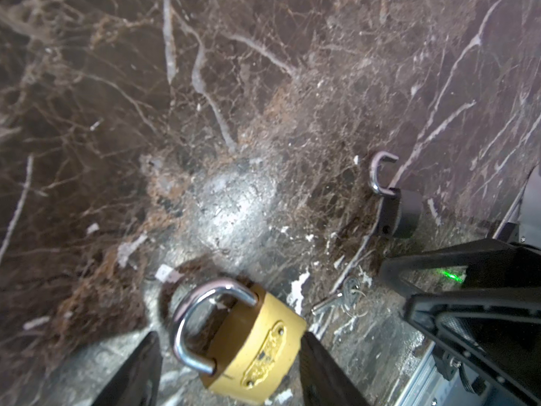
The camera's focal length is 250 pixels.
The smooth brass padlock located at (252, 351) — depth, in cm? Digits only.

11.4

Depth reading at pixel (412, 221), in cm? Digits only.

19.2

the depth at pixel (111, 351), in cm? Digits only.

9.0

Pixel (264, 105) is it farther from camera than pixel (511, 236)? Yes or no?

No

